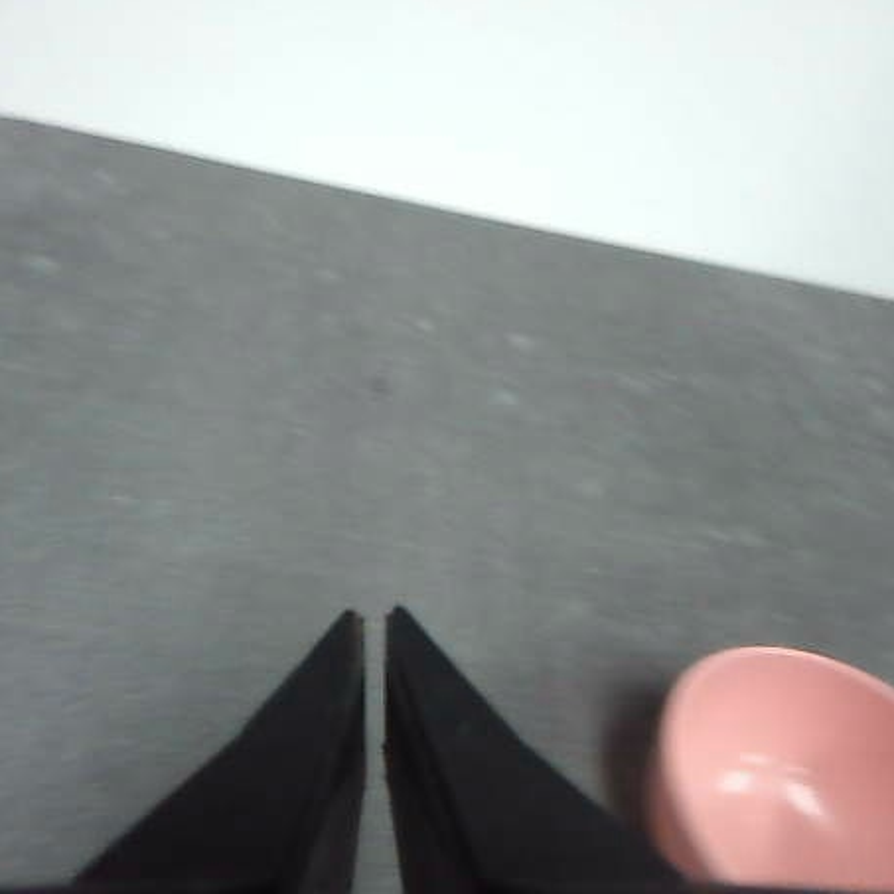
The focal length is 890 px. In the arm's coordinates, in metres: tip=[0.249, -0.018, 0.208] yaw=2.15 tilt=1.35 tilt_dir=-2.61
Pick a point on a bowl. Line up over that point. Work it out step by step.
Bowl: at (798, 770)
Going straight down, the gripper lands: below the image
Error right in the image: about 0.194 m
Error up in the image: about 0.124 m
Image right, in the arm's axes = (cos(yaw), sin(yaw)) = (cos(2.15), sin(2.15)) = (-0.547, 0.837)
Image up, in the arm's axes = (-sin(yaw), cos(yaw)) = (-0.837, -0.547)
Move = error right * image right + error up * image up = 0.194 * (-0.547, 0.837) + 0.124 * (-0.837, -0.547) = (-0.210, 0.095) m
Goal = tip + move = (0.249, -0.018) + (-0.210, 0.095) = (0.039, 0.077) m
Length of the move = sqrt((-0.210)^2 + 0.095^2) = 0.230 m
Lined up before moving (within 0.02 m)? 0.230 >= 0.02, so no
